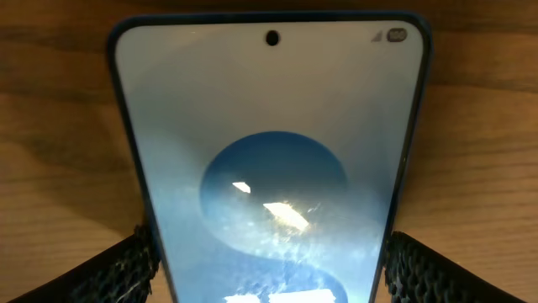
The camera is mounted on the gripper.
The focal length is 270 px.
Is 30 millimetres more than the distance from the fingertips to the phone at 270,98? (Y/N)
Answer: N.
